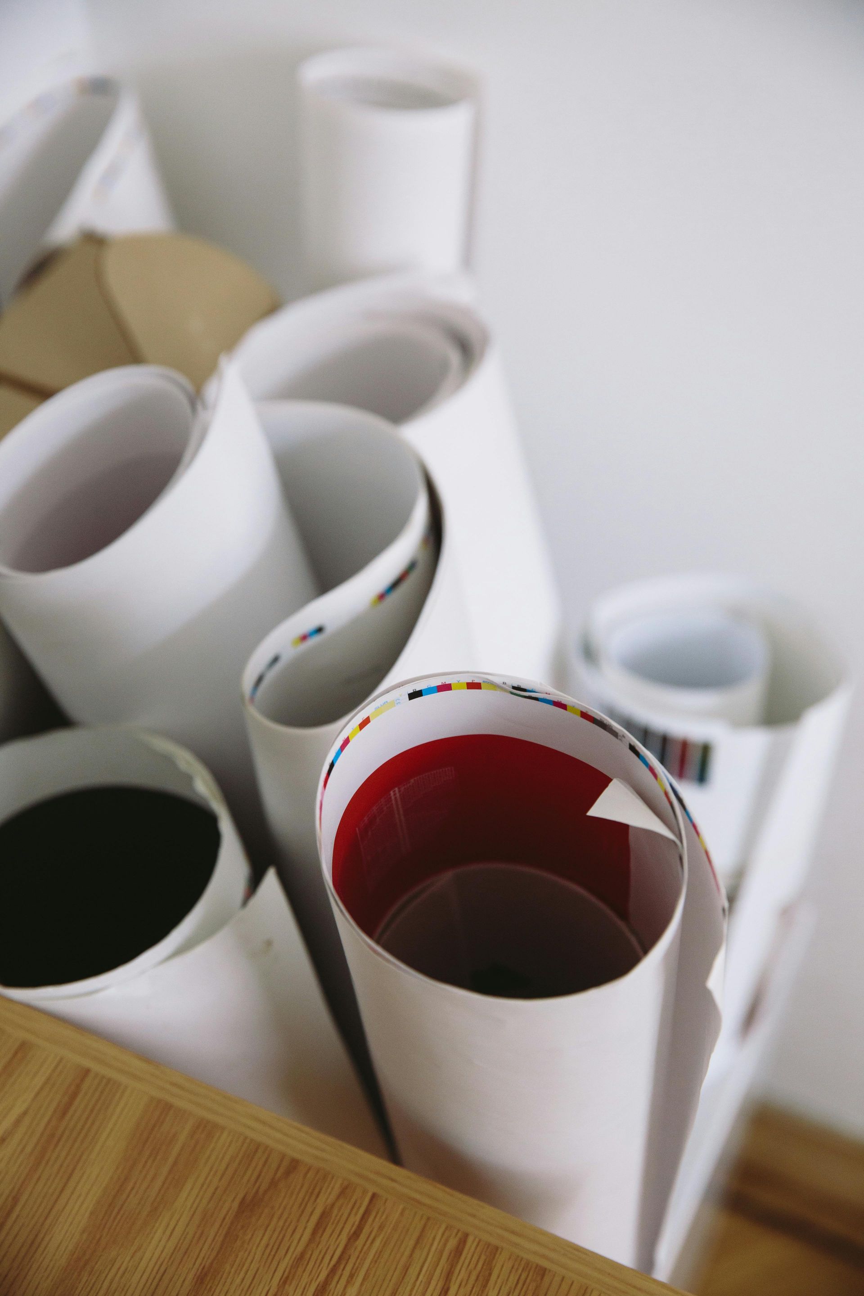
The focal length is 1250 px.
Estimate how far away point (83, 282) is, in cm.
39.1
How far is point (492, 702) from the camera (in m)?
0.257
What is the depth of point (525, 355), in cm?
51.3
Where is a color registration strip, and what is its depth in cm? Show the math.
Location: (670, 749)
Edge pixels: (604, 708), (710, 774)
Size in the image = √((710 − 604)² + (774 − 708)²) = 125 px
Physical size ≈ 4.5 cm
Depth = focal length × physical size ÷ size in the image = 1250 × 4.5 ÷ 125 = 45.0 cm
